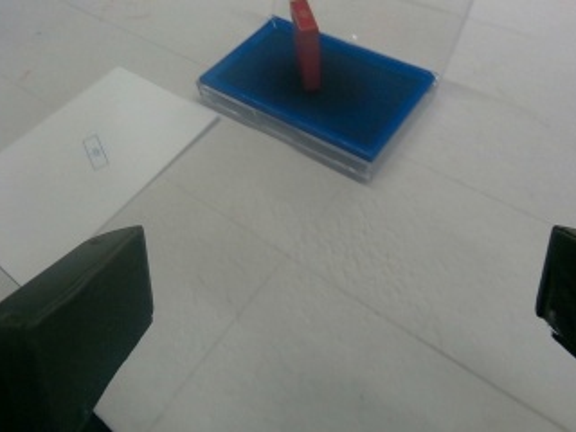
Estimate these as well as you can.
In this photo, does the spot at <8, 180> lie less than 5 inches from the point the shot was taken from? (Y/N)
N
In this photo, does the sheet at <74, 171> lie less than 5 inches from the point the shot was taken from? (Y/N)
N
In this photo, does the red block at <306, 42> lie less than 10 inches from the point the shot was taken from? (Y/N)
Y
